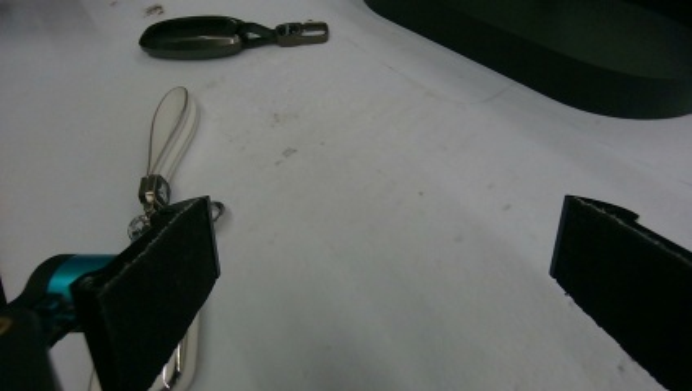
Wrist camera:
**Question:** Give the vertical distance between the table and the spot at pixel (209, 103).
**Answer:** 0.0 in

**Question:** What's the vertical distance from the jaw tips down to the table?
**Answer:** 2.5 in

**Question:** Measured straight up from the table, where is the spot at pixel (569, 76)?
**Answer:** 0.7 in

